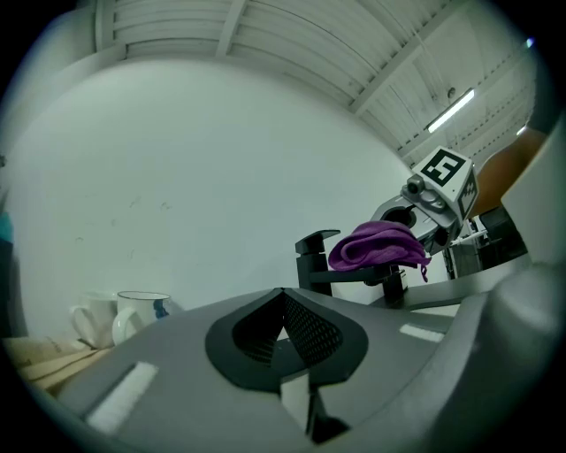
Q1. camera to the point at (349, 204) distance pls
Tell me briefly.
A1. Maybe 17.7 inches.

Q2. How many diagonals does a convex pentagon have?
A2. Five diagonals

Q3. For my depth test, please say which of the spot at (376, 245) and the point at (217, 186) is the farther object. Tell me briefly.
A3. I'd go with the point at (217, 186).

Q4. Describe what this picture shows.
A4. A fisheye view past a dark gripper shows a white wall, white mugs on the left, and a purple cloth by another gripper with a black-and-white marker on the right.

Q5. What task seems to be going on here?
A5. A gripper seems to be handling a piece of purple fabric.

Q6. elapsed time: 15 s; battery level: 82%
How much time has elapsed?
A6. The elapsed time is 15 seconds.

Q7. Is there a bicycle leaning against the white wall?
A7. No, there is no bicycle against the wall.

